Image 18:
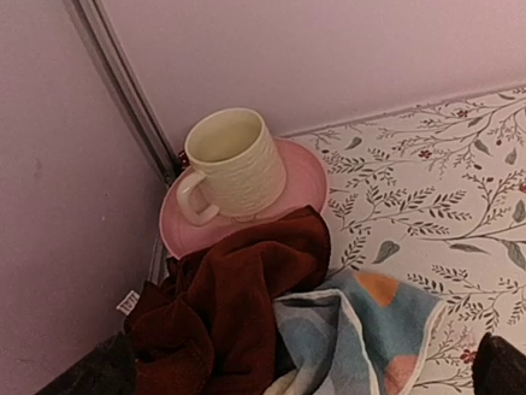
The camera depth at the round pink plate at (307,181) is 47 cm.
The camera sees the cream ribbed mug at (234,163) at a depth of 41 cm.
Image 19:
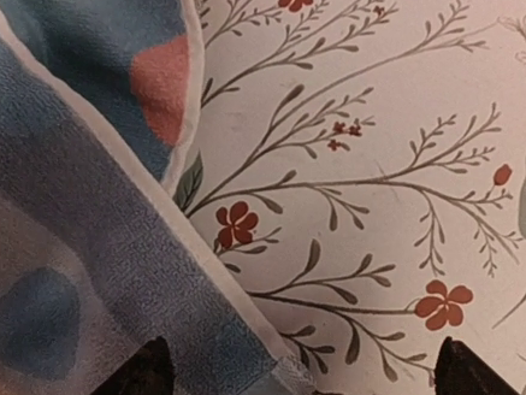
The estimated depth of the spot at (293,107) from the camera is 14 cm.
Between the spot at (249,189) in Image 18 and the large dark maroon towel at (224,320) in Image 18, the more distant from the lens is the spot at (249,189) in Image 18.
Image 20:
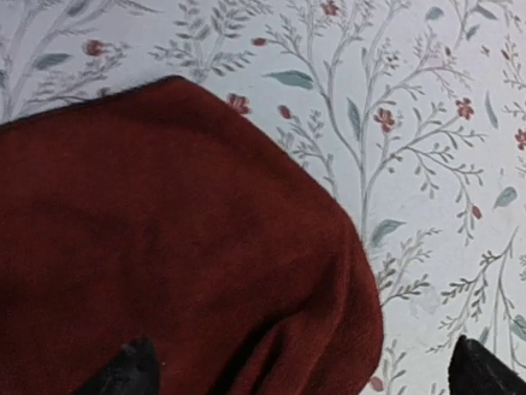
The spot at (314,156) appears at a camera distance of 24 cm.
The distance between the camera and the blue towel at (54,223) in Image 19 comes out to 12 cm.
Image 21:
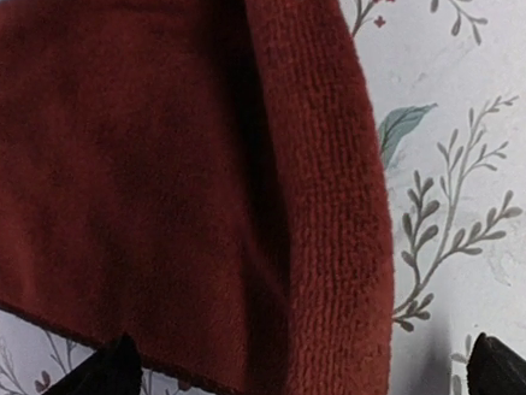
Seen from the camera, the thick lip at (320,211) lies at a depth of 8 cm.
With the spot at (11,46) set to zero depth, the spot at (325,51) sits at -7 cm.
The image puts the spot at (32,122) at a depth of 14 cm.
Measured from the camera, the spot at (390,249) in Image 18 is 39 cm away.
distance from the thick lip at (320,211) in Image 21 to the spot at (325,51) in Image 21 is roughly 3 cm
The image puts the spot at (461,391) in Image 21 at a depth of 11 cm.
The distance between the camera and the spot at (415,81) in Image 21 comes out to 12 cm.
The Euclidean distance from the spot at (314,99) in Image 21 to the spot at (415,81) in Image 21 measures 6 cm.
